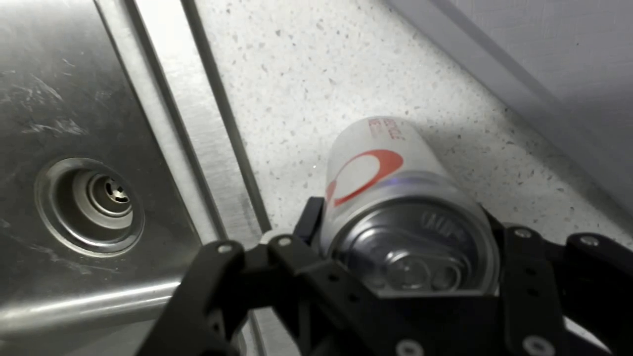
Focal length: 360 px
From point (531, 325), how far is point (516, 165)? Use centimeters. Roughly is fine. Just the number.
15
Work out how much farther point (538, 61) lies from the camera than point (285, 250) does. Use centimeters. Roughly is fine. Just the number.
7
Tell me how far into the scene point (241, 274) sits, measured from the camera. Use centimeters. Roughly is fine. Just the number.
11
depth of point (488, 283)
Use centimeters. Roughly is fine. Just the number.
13
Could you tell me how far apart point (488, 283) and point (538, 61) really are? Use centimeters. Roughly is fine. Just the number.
12
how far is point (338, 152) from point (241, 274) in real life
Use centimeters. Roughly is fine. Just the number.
9
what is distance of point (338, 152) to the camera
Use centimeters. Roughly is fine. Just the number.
19
